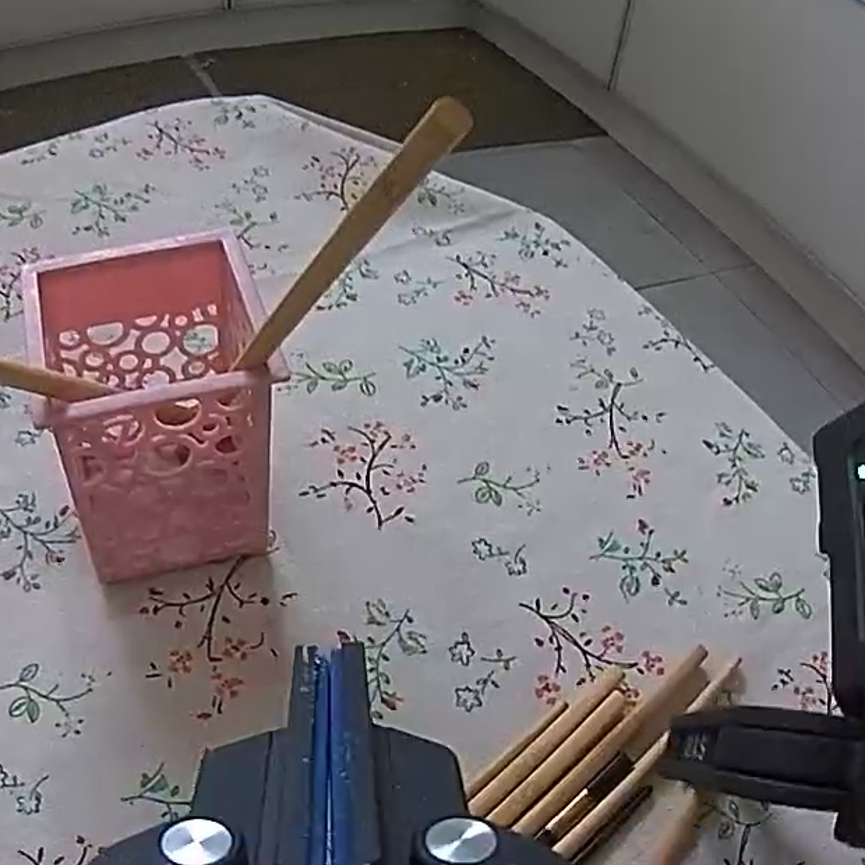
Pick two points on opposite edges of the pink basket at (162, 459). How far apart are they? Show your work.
Real size ≈ 11.9 cm
Edges: (133, 246), (191, 565)
Size in pixels = √((191 - 133)² + (565 - 246)²) = 324 px
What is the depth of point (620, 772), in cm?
27.7
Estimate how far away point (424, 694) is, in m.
0.298
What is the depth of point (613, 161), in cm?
108.3
